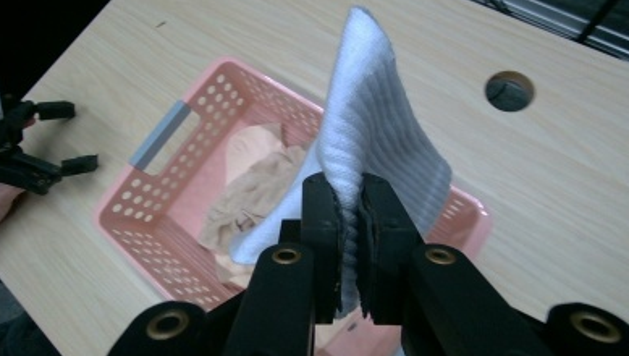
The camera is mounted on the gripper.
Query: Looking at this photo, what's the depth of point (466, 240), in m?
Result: 0.264 meters
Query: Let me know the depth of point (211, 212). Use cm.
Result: 38.4 centimeters
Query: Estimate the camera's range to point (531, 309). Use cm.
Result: 31.2 centimeters
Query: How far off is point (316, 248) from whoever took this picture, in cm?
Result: 7.8 centimeters
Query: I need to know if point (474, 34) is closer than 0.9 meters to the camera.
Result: Yes
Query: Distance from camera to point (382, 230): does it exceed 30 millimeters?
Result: Yes
